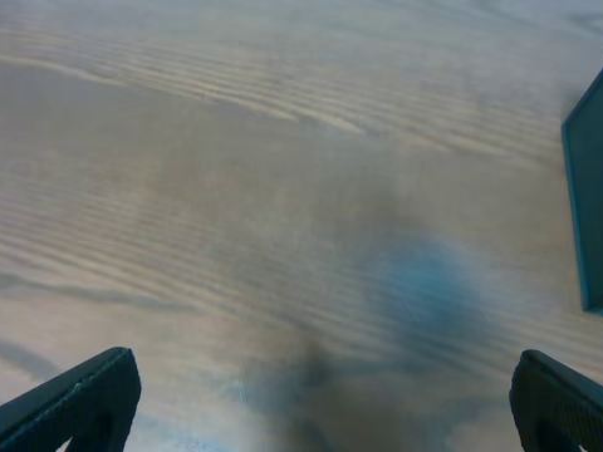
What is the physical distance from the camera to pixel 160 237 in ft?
0.96

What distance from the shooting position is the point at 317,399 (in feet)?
0.77

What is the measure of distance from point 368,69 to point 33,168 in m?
0.30

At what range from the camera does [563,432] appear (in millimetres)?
75

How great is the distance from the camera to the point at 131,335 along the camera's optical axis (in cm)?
25.4

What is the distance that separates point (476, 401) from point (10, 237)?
32.4 centimetres

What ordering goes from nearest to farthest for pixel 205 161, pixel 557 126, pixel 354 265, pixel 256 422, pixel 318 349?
pixel 256 422, pixel 318 349, pixel 354 265, pixel 205 161, pixel 557 126

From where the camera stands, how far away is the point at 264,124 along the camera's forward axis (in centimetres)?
35.0

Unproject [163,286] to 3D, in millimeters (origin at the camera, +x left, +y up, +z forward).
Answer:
(90, -40, 271)

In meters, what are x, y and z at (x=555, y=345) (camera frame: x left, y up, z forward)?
(-0.161, -0.076, 0.247)

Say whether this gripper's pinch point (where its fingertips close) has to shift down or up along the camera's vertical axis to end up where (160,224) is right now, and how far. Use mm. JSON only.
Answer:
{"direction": "up", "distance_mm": 35}

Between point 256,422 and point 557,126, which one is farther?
point 557,126

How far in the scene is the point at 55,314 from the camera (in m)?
0.26

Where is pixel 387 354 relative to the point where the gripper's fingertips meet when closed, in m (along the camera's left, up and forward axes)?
(-0.049, -0.045, 0.151)

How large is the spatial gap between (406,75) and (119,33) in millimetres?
291

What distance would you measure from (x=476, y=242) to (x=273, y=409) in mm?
178

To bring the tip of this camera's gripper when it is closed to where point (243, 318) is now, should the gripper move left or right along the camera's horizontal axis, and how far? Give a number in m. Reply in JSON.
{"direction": "left", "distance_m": 0.040}

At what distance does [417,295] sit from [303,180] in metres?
0.12

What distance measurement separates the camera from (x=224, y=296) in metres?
0.27

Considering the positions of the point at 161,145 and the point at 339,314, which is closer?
the point at 339,314

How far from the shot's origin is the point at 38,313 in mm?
262

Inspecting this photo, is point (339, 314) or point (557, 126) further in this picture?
point (557, 126)

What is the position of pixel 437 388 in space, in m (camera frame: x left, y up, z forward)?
(-0.080, -0.096, 0.235)

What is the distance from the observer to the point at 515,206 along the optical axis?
0.30 m

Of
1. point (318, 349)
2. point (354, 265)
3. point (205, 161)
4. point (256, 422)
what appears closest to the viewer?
point (256, 422)

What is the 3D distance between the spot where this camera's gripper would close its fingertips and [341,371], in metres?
0.16

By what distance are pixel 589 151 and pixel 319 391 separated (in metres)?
0.26
